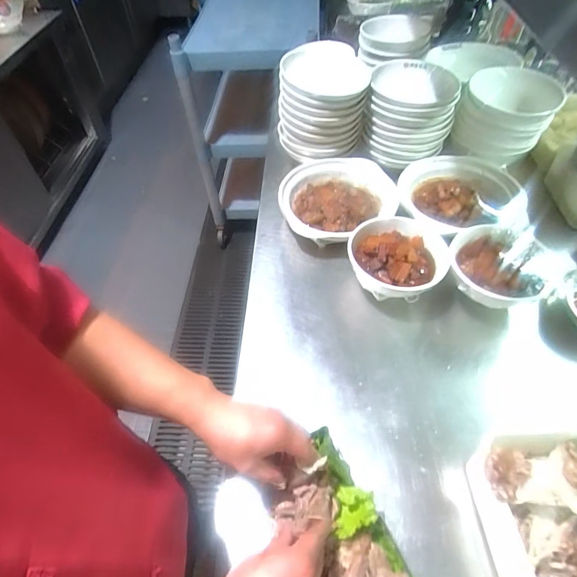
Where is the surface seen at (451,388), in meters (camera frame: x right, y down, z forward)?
(0.265, 0.163, 0.622)

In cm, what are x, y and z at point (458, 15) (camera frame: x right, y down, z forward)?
(49.3, -79.2, 110.8)

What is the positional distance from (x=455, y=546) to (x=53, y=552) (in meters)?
0.473

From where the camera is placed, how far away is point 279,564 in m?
0.344

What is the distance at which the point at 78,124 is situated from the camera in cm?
223.0

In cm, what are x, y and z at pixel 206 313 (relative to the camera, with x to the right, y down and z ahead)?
(-38.3, 11.7, 179.4)

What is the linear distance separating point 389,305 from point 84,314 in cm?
52.0

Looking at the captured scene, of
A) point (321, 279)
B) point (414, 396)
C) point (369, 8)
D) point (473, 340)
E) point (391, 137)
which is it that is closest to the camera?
point (414, 396)

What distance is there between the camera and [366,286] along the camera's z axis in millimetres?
693

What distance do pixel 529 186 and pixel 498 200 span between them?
170 mm

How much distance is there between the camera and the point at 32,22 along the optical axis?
1.832 meters

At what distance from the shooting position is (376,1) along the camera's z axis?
1.451 metres

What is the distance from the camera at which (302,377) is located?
0.635 m

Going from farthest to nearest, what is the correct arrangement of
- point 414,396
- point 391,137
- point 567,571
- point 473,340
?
point 391,137 > point 473,340 > point 414,396 > point 567,571

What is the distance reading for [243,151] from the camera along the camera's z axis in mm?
1595

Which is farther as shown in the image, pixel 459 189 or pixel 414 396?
pixel 459 189

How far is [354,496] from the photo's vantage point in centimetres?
46.4

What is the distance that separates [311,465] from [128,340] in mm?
249

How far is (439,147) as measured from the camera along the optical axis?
2.927 feet

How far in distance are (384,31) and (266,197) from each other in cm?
55.3

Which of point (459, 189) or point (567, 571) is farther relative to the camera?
point (459, 189)

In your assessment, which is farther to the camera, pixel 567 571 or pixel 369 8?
pixel 369 8

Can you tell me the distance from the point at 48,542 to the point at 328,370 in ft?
1.523
